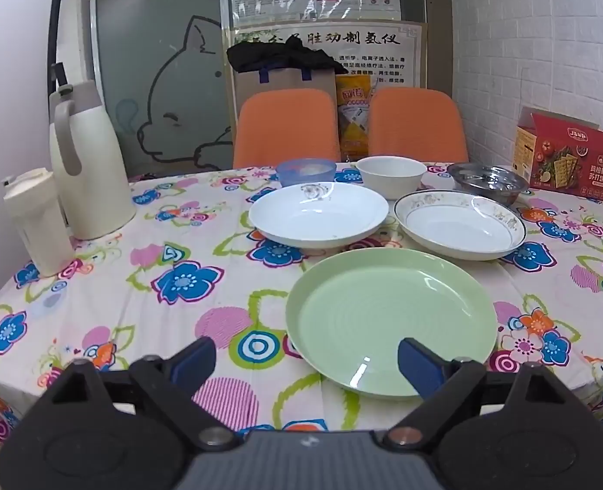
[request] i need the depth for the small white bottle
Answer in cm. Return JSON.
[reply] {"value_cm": 33.0}
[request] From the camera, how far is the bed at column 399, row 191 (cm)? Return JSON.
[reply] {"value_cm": null}
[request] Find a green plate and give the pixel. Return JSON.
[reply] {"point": [389, 317]}
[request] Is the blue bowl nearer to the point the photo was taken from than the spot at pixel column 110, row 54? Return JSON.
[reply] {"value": true}
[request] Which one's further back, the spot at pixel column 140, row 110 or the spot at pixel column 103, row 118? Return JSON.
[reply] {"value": "spot at pixel column 140, row 110"}
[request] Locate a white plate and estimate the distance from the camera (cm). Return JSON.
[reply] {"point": [320, 213], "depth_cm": 46.1}
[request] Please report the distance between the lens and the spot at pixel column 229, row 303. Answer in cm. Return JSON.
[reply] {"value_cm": 30.1}
